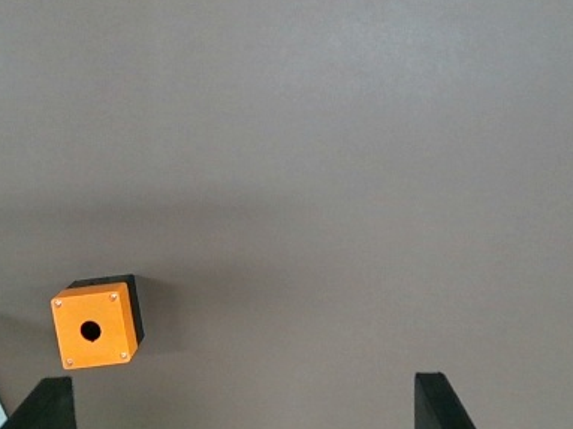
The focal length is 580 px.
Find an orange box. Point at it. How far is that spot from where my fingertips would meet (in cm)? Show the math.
Where the fingertips would meet: at (245, 383), depth ≈ 16.4 cm
Orange box: at (97, 323), depth ≈ 59.6 cm
Forward = object depth − fingertip depth = 59.6 − 16.4 = 43.2 cm
Right of the fingertips ≈ -18.1 cm
Down from the fingertips ≈ 9.6 cm
Total distance = √(forward² + right² + down²) = √(43.2² + (-18.1)² + 9.6²) = 47.8 cm
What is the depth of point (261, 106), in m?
0.62
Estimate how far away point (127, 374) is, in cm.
65.9
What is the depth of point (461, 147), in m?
0.62
